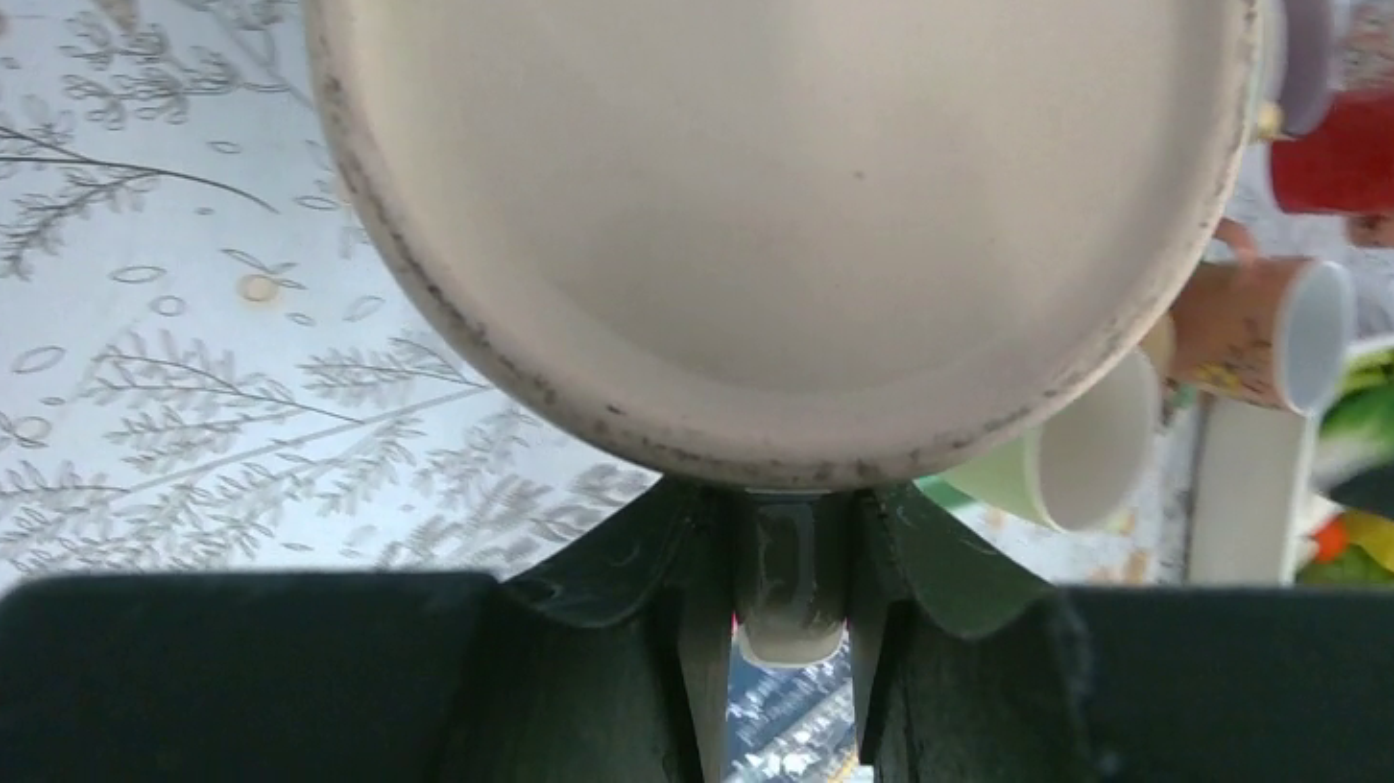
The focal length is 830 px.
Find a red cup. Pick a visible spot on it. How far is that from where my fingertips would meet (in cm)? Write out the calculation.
Where the fingertips would meet: at (788, 435), depth ≈ 14.9 cm
Red cup: at (1369, 164), depth ≈ 53.8 cm
Forward = object depth - fingertip depth = 53.8 - 14.9 = 38.9 cm
Right of the fingertips ≈ 37.7 cm
Down from the fingertips ≈ -12.9 cm
Distance = sqrt(forward^2 + right^2 + down^2) = sqrt(38.9^2 + 37.7^2 + (-12.9)^2) = 55.7 cm
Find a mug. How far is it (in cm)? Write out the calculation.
Pixel: (1262, 313)
Opposite edges: (1246, 401), (1275, 258)
Size in the image = sqrt((1275 - 1246)^2 + (401 - 258)^2) = 146 px
Real size ≈ 7.5 cm
Distance = focal length * real size / size in the image = 830 * 7.5 / 146 = 42.6 cm
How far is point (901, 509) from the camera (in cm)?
9.8
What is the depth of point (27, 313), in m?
0.219
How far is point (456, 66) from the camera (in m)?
0.089
